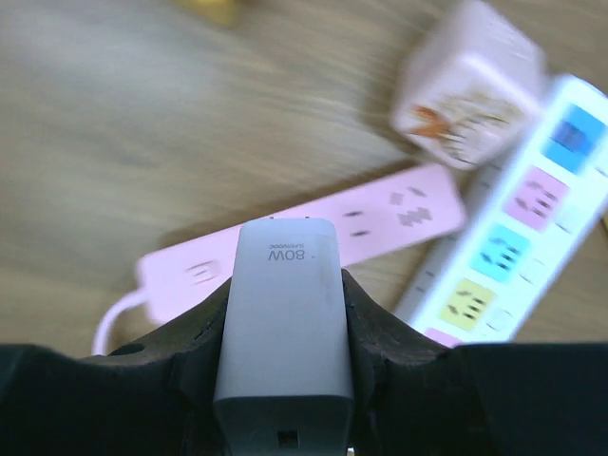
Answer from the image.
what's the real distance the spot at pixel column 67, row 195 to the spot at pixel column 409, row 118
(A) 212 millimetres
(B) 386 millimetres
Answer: (A)
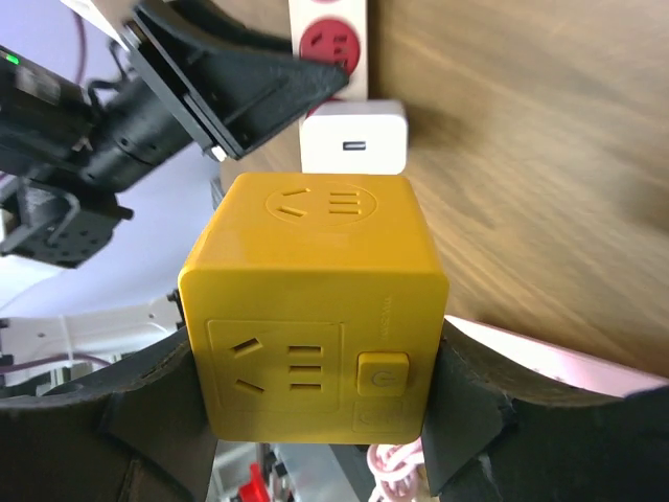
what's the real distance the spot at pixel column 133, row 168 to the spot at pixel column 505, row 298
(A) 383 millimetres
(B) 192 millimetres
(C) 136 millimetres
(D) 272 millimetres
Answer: (D)
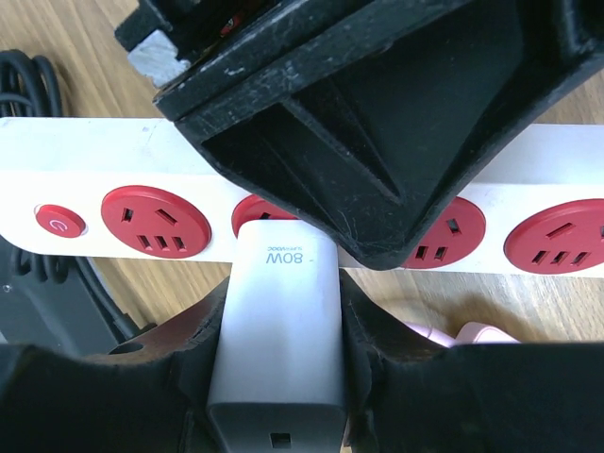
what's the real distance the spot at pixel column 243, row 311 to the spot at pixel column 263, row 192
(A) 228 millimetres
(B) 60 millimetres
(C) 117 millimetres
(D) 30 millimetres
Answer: (D)
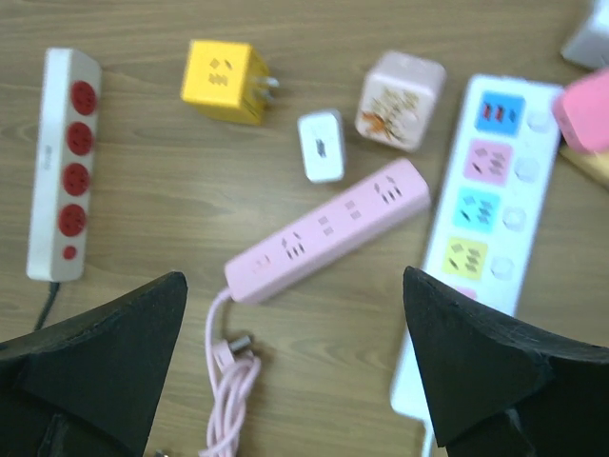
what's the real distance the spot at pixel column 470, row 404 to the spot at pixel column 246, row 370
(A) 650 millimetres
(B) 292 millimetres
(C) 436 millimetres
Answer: (B)
